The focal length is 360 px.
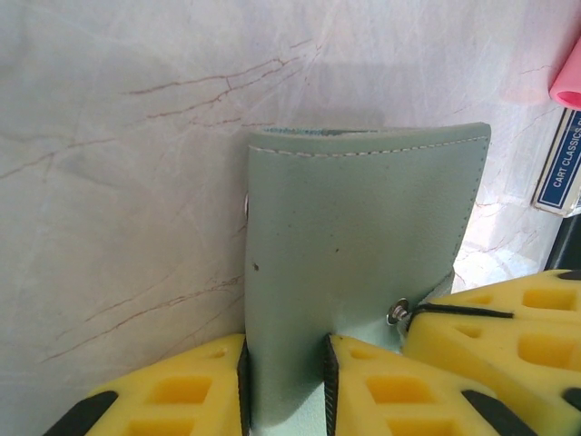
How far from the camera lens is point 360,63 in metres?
0.09

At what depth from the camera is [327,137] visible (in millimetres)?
64

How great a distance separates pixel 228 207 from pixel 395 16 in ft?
0.21

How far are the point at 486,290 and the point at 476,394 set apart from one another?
0.04 metres

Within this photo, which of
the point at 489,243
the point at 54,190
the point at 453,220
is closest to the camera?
the point at 54,190

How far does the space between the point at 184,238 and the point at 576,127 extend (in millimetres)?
204

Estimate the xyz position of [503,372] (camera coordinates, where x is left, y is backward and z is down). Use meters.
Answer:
(-0.039, -0.063, 0.028)

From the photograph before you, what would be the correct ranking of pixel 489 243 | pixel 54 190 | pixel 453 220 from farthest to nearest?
pixel 489 243
pixel 453 220
pixel 54 190

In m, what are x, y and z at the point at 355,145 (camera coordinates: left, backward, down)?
(-0.013, -0.067, -0.014)

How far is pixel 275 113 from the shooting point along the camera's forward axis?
0.248 feet

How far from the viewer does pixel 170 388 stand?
2.73 inches

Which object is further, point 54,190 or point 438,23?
point 438,23

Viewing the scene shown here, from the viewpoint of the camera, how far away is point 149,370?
6.9 cm

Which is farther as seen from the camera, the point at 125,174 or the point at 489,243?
the point at 489,243

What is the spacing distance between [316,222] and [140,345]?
4.5 centimetres

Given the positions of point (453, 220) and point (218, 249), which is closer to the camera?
point (218, 249)

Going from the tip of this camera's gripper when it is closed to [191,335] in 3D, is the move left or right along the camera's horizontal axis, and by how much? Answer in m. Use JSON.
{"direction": "left", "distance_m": 0.022}

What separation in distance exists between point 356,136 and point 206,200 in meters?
0.03

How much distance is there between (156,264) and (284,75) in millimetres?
46

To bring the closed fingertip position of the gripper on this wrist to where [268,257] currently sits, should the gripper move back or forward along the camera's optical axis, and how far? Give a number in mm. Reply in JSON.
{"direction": "back", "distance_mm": 23}

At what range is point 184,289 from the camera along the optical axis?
7.6 cm

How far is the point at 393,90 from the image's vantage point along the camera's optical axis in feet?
0.32

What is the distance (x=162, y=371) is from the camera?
6.9 cm

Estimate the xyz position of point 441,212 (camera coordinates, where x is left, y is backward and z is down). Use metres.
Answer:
(-0.041, -0.094, -0.002)

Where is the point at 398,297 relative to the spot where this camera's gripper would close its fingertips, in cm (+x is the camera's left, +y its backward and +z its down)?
(-3.0, -0.5, -1.4)

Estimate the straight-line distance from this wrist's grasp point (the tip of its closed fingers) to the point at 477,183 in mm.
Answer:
70

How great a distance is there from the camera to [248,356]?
3.19 inches
